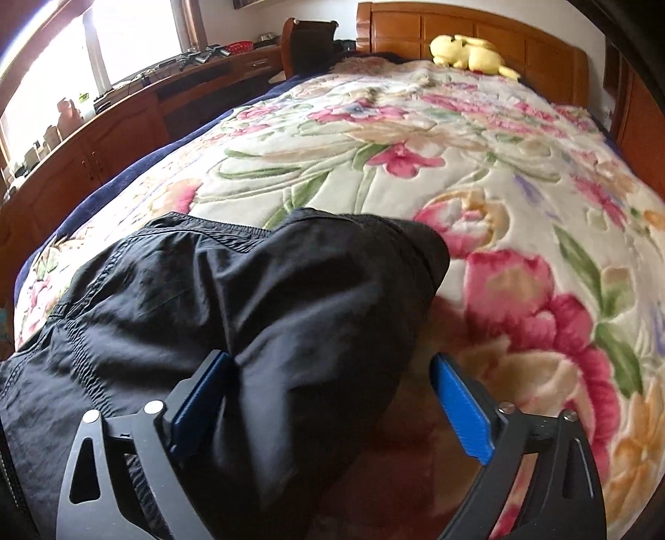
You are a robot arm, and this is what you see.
**Question:** which is deeper the jacket at x=249, y=307 or the flowered blanket at x=519, y=208
**Answer:** flowered blanket

**Question:** From the camera, how far is the surface at x=298, y=221 in inches? Just the number.
**Answer:** 5.0

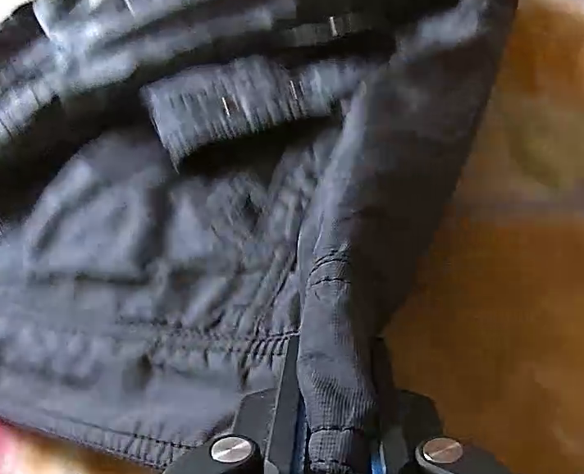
**Question:** which is deeper the surface at x=25, y=464 or the jacket at x=173, y=191
**Answer:** jacket at x=173, y=191

**Question:** From the camera, how far is the surface at x=582, y=200 in inches? Just the number.
**Answer:** 8.9

